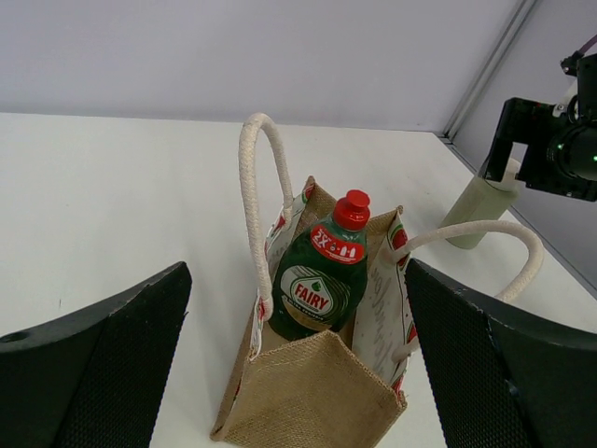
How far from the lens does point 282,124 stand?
773 millimetres

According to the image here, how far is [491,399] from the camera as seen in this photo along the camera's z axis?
8.6cm

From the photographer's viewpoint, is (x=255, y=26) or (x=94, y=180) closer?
(x=94, y=180)

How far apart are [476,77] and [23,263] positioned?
94.8cm

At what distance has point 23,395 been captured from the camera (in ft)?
0.20

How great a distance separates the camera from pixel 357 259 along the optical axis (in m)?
0.33

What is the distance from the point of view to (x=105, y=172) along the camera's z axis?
0.52 m

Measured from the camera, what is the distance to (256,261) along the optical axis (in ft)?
0.81

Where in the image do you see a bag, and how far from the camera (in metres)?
(312, 394), 0.283 metres

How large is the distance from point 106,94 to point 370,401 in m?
0.62

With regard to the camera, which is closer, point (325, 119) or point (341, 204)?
point (341, 204)

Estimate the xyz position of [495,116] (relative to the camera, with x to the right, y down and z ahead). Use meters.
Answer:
(0.459, -0.262, 0.856)

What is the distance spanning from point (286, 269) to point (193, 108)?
0.45 m

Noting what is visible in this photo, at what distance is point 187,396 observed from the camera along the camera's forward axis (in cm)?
33.8

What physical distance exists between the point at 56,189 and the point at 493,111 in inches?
35.25

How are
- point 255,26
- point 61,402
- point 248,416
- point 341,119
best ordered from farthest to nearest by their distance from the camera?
1. point 341,119
2. point 255,26
3. point 248,416
4. point 61,402

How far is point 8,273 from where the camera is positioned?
376 millimetres

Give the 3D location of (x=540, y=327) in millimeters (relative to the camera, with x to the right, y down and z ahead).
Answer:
(54, 22, 81)
